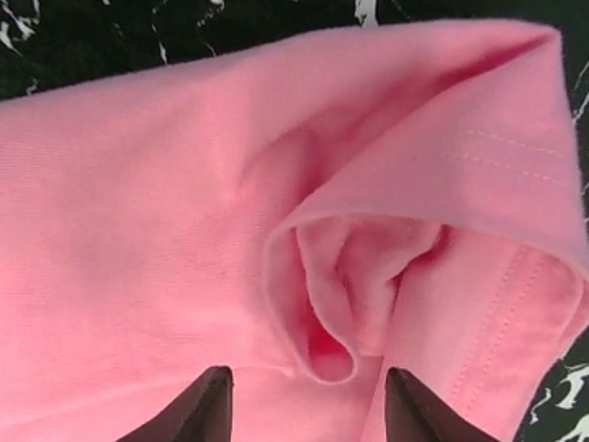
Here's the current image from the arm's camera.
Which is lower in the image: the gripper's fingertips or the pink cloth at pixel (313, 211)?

the gripper's fingertips

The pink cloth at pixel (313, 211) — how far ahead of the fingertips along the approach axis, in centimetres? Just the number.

3.2

